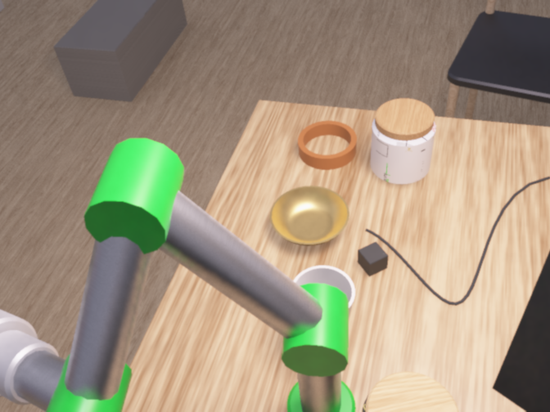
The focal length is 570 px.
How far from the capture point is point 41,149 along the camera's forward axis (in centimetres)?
239.0

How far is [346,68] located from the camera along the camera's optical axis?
2.588 meters

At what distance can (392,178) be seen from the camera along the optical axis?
0.856 metres

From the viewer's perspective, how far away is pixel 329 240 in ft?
2.541

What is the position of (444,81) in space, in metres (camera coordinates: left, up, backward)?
(-0.714, 0.528, -2.455)

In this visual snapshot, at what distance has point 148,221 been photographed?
1.201 feet

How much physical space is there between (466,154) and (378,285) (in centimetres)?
28.7

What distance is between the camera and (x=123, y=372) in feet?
1.475

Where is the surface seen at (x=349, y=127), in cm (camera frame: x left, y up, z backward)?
(-12.1, 12.8, -93.2)

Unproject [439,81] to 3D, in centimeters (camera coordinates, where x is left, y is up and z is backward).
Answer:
(-69.7, 52.9, -245.7)

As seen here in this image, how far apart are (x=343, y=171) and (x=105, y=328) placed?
1.850 feet

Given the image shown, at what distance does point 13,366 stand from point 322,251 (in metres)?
0.440

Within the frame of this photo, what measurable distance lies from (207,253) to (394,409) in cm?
23.9

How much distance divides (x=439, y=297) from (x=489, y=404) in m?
0.139

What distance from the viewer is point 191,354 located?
69.9 centimetres

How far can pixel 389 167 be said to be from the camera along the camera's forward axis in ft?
2.766

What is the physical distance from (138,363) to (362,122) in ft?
1.771

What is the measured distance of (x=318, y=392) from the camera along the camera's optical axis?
0.543 metres
